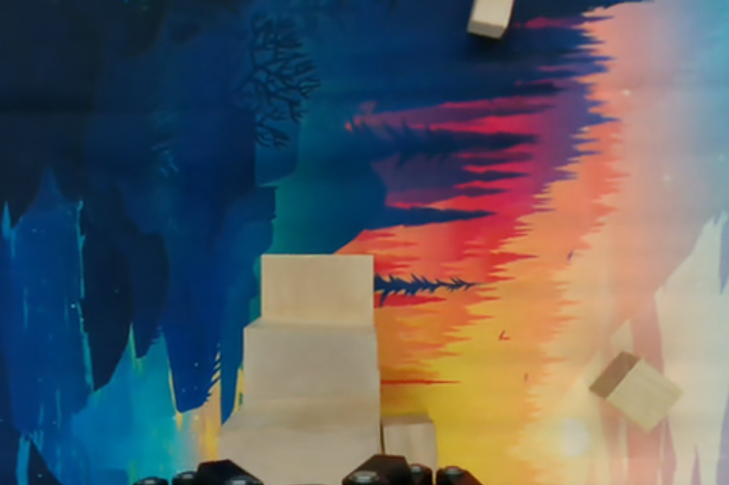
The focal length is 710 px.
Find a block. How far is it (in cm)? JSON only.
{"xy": [632, 385], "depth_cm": 39.1}
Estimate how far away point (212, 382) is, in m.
0.44
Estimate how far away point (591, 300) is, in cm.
42.0
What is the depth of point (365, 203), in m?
0.43
